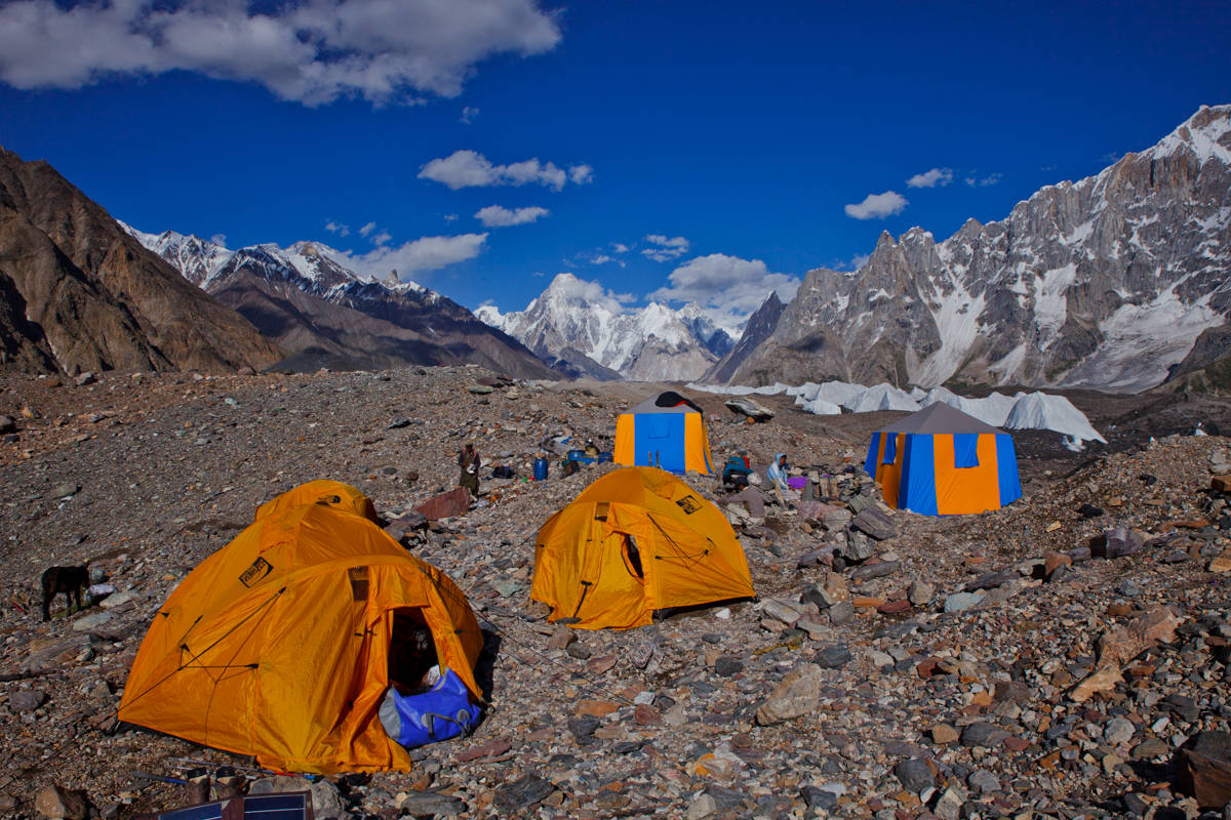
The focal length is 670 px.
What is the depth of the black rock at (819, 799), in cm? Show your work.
Edge pixels: (800, 793), (838, 802)
Actual span ≈ 31.0 cm
Span in pixels = sqrt((838 - 800)^2 + (802 - 793)^2) = 39 px
Depth = focal length * actual span / span in pixels = 670 * 31.0 / 39 = 532.6 cm
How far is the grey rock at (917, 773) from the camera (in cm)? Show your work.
Edge pixels: (899, 781), (931, 768)
Actual span ≈ 28.2 cm
Span in pixels = sqrt((931 - 899)^2 + (781 - 768)^2) = 35 px
Depth = focal length * actual span / span in pixels = 670 * 28.2 / 35 = 539.8 cm
